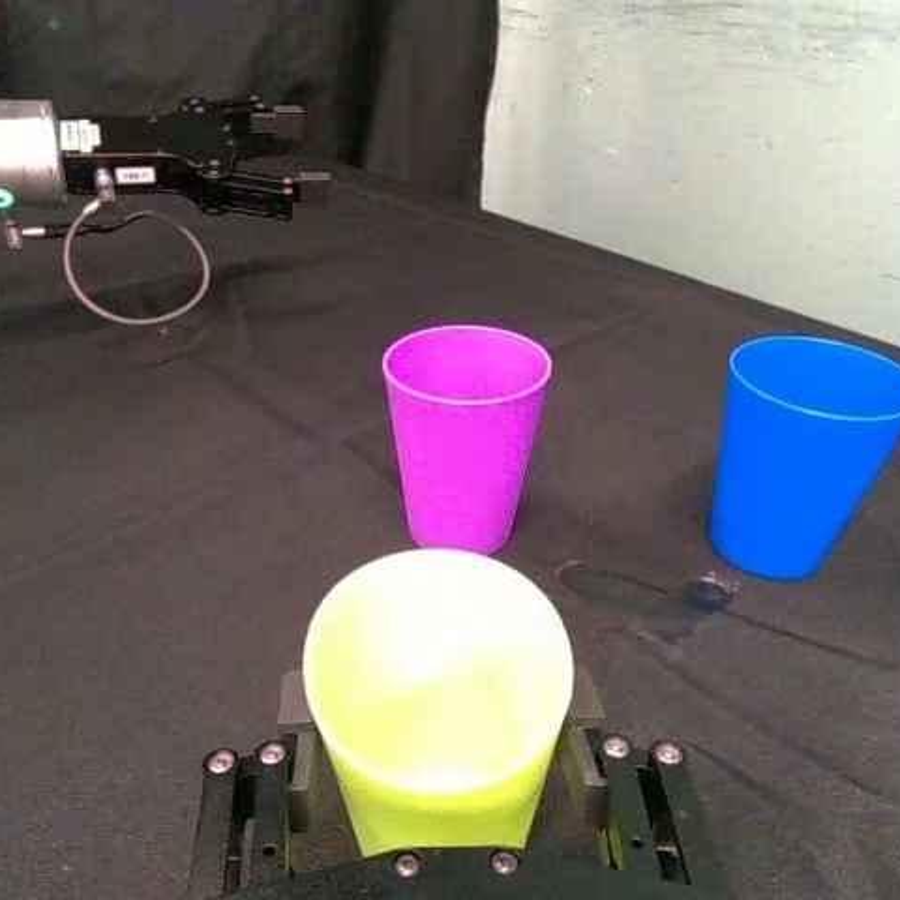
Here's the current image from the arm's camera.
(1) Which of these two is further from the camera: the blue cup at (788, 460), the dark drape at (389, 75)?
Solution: dark drape
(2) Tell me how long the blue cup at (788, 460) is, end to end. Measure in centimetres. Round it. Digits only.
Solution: 9
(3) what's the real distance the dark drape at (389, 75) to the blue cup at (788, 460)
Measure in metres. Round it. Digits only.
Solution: 0.83
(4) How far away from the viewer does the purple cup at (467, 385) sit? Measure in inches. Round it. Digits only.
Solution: 12
